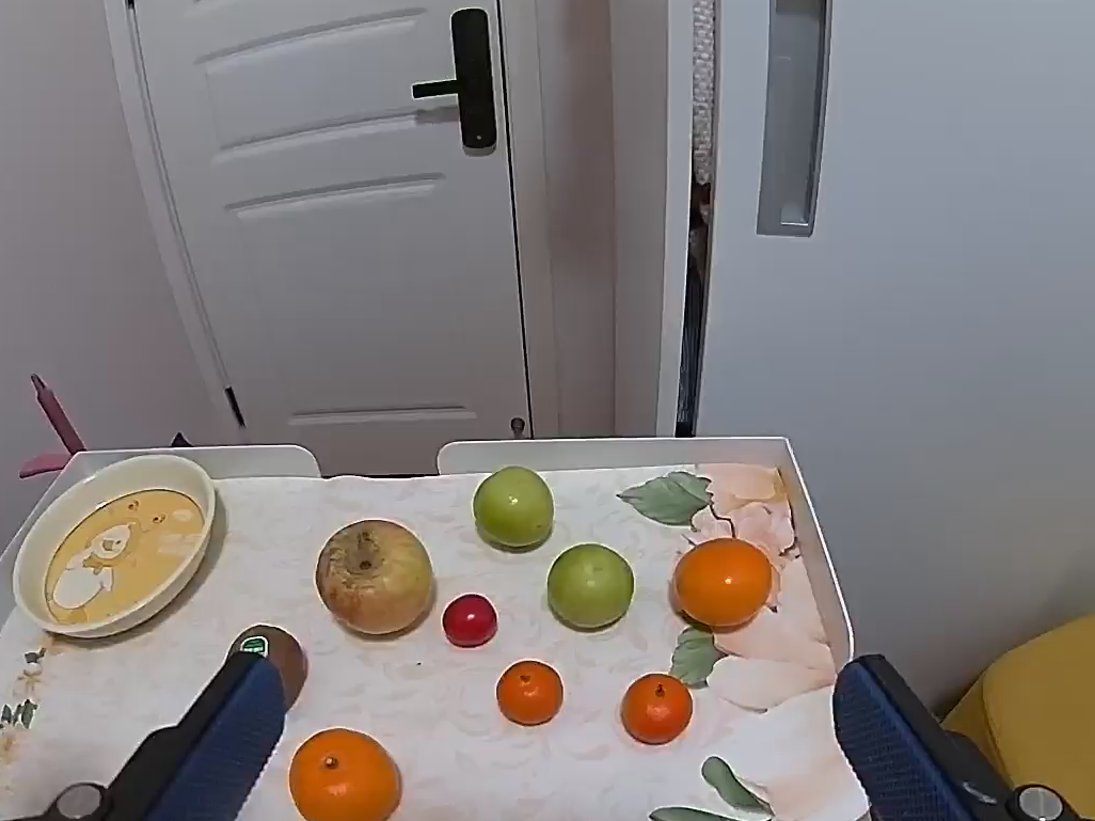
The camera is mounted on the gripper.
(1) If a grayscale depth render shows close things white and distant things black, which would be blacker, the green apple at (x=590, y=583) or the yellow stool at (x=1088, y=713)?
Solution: the yellow stool
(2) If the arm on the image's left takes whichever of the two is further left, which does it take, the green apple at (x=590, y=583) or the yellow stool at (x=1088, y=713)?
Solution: the green apple
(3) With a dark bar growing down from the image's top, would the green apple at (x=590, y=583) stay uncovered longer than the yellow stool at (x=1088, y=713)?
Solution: no
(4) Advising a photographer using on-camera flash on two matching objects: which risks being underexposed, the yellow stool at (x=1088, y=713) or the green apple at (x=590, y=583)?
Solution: the yellow stool
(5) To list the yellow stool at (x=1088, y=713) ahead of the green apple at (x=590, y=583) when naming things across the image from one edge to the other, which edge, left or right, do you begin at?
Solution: right
